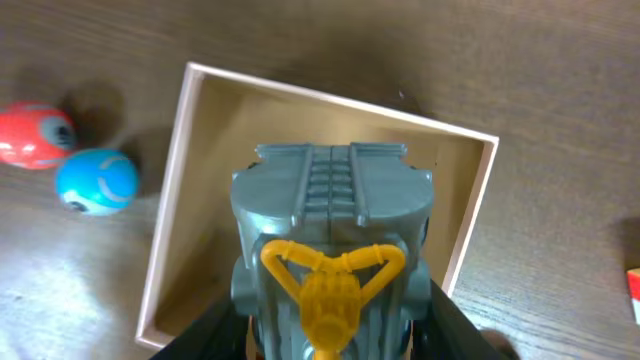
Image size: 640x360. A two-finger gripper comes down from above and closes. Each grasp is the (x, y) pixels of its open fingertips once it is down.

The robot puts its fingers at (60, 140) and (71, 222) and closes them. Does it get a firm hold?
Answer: No

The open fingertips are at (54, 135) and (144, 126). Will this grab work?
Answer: No

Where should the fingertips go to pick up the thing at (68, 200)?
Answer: [[99, 137], [113, 223]]

